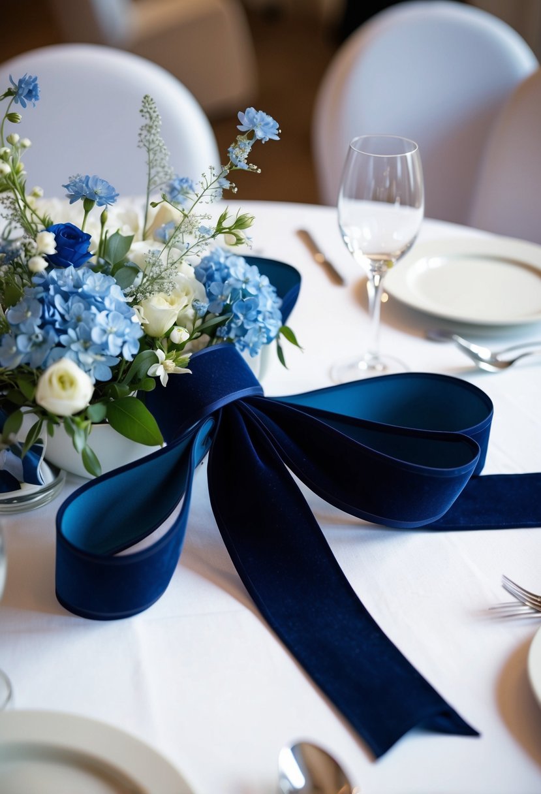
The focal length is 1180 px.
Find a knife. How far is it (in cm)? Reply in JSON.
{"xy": [320, 256], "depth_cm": 123.3}
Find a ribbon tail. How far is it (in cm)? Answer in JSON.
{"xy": [312, 591], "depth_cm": 80.0}
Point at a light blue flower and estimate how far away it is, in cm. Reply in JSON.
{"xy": [240, 300], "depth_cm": 87.9}
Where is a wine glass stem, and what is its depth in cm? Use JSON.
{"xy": [374, 309], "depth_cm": 102.3}
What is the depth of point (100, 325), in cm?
77.7
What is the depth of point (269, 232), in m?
1.278
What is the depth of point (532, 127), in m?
1.465
